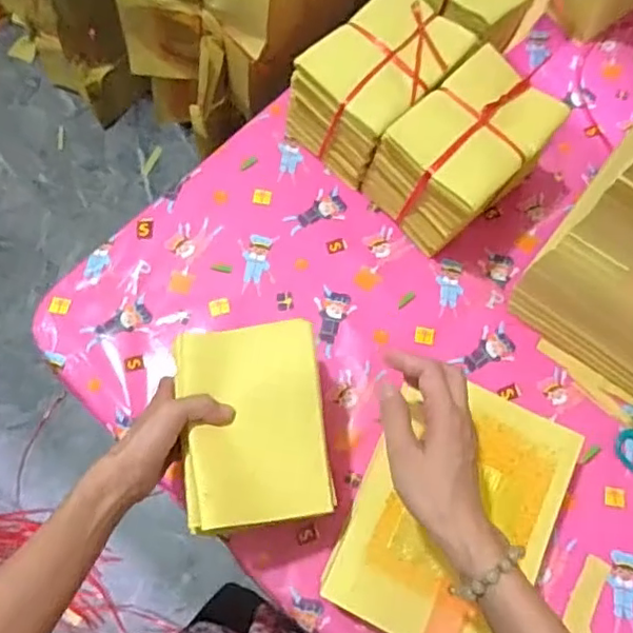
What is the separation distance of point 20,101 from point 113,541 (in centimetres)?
112.2

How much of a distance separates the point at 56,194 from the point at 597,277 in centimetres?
132.3

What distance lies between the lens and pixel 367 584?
529mm

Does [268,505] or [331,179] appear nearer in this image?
[268,505]

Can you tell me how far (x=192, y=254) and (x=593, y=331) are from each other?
16.99 inches

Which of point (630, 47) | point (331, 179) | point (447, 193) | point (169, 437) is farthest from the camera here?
point (630, 47)

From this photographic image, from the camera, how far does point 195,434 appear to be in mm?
505

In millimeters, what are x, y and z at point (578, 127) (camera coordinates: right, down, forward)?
(336, -241, 794)

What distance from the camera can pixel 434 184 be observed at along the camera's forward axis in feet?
2.014

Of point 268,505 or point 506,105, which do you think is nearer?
point 268,505

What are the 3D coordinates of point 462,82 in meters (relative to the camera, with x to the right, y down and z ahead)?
(0.153, -0.244, 0.645)

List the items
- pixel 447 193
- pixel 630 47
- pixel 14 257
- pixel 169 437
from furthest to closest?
1. pixel 14 257
2. pixel 630 47
3. pixel 447 193
4. pixel 169 437

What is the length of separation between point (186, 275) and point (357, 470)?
0.920ft

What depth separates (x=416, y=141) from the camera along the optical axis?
2.023 feet

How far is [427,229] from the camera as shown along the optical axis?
0.676 m

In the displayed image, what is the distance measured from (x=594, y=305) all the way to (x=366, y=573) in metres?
0.328

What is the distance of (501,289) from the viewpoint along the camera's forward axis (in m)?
0.713

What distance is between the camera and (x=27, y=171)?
60.06 inches

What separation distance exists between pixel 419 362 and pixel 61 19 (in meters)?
1.257

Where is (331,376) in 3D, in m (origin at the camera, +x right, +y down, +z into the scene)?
(0.016, 0.064, 0.665)

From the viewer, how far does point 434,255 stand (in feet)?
2.359

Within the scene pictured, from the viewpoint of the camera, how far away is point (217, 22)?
823 mm

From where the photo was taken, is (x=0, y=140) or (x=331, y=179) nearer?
(x=331, y=179)
